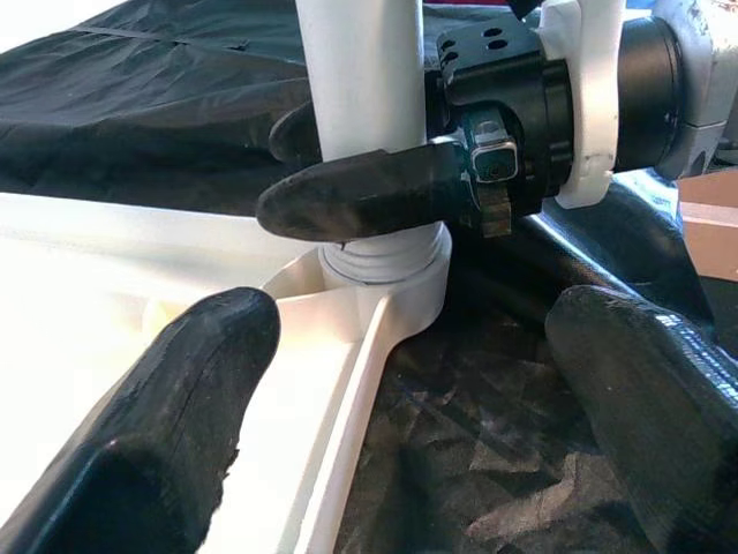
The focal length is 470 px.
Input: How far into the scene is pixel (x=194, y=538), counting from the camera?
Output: 6.6 centimetres.
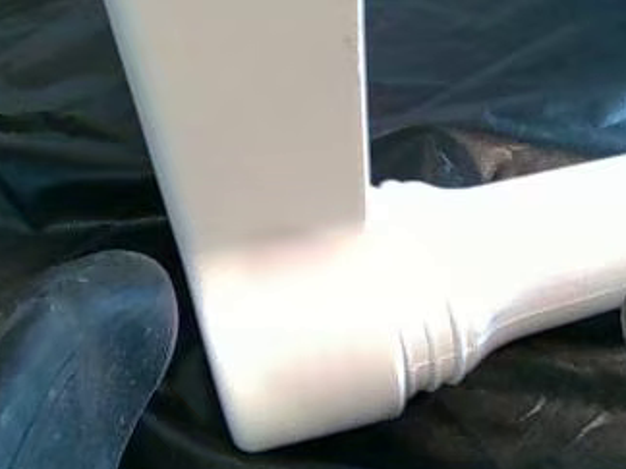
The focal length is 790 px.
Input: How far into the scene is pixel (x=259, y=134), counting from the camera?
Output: 13.1 centimetres.
